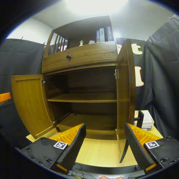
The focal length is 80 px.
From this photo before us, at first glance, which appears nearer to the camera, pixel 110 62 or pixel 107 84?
pixel 110 62

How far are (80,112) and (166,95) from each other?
3.511ft

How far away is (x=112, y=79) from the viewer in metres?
0.714

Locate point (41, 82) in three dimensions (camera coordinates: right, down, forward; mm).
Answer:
(-377, -63, 535)

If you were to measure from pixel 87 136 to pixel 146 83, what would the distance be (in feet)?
3.494

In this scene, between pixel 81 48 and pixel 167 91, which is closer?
pixel 81 48

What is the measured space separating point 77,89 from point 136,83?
2.542 feet

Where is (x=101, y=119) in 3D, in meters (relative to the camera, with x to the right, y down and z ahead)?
(0.105, 0.320, 0.682)

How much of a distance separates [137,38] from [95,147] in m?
1.832

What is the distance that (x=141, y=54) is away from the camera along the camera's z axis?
36.70 inches

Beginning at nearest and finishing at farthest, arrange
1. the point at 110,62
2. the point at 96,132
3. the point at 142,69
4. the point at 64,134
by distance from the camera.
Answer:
1. the point at 64,134
2. the point at 110,62
3. the point at 96,132
4. the point at 142,69

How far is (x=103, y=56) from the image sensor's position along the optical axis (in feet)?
1.299

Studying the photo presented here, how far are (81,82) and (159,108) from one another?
1.046m

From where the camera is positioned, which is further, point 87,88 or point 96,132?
point 87,88

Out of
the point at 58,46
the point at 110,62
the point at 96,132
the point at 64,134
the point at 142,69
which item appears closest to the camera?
the point at 64,134

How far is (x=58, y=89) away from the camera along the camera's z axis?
2.382ft

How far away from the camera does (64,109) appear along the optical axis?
801 mm

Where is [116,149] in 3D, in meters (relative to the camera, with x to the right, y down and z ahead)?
(0.152, 0.459, 0.359)

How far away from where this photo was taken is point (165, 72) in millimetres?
612

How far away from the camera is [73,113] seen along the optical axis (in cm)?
88.7

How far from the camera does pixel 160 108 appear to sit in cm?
69.0

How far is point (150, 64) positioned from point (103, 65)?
98.7 centimetres

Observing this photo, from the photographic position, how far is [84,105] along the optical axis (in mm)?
847
